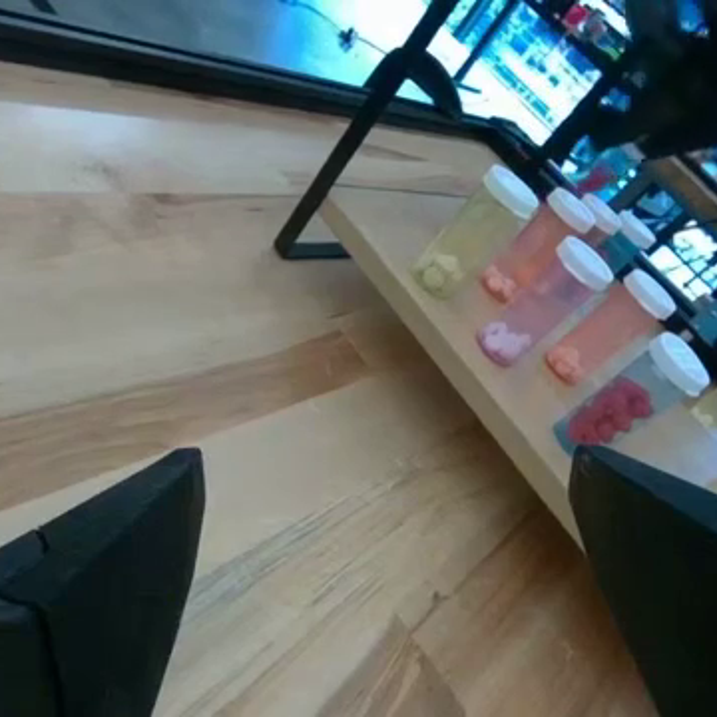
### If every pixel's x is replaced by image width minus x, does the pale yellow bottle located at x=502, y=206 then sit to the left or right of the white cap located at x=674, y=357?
right

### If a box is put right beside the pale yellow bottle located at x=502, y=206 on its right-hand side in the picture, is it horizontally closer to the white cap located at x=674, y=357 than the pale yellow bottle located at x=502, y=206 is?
yes

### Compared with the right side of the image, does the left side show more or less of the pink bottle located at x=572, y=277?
less

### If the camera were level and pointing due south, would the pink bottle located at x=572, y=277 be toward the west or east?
west

